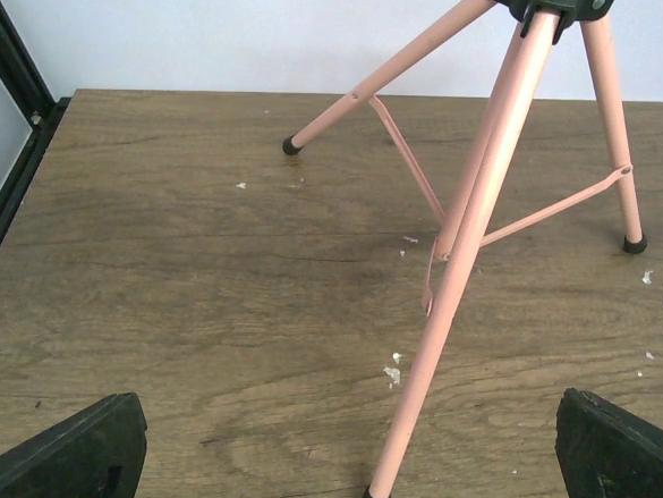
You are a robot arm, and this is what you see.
Let me know the depth of pixel (383,153). -> approx. 20.0 inches
distance camera pixel (287,302) -> approx. 15.3 inches
From where this photo was taken, how far away is pixel (594,484)? -> approx. 3.1 inches
How far away from the viewer does pixel (96,238) sit? -> approx. 16.6 inches
